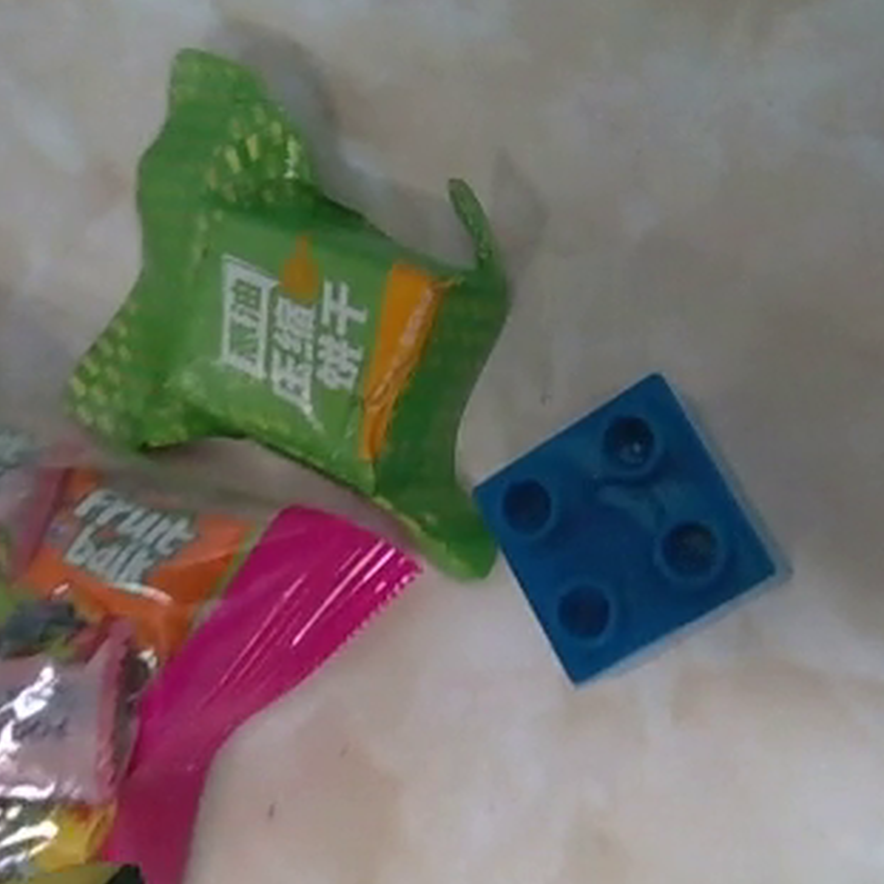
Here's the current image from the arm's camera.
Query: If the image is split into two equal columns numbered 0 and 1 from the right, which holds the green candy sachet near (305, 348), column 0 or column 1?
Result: Column 1.
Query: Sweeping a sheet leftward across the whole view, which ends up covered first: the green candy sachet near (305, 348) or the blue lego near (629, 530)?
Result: The blue lego.
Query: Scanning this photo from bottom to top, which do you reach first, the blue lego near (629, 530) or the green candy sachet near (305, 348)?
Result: The blue lego.
